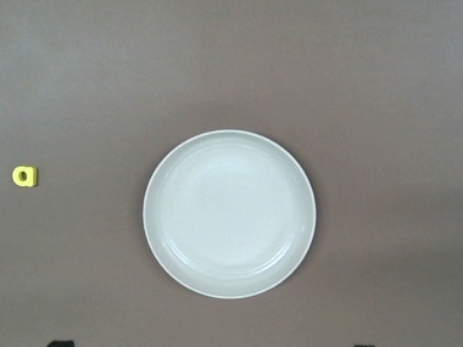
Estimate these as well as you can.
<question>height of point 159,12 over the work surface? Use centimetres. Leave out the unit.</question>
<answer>0.0</answer>
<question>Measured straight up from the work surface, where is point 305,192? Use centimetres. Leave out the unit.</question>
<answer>1.7</answer>
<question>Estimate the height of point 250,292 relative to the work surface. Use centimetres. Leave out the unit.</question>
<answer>2.2</answer>
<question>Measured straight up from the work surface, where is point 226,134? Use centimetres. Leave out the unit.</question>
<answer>2.2</answer>
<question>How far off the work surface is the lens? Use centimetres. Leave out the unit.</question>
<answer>55.5</answer>
